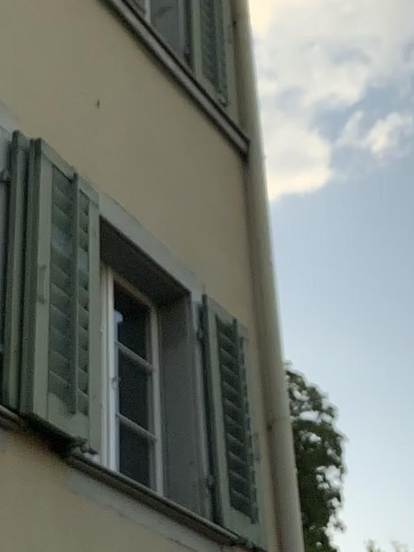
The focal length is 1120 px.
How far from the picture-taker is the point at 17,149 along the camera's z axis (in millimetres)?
4410

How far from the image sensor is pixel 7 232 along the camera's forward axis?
4.25 m

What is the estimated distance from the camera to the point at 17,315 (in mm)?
4107

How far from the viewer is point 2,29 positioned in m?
4.70

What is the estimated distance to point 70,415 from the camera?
422 centimetres

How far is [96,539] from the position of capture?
4.25 metres

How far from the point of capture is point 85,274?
180 inches
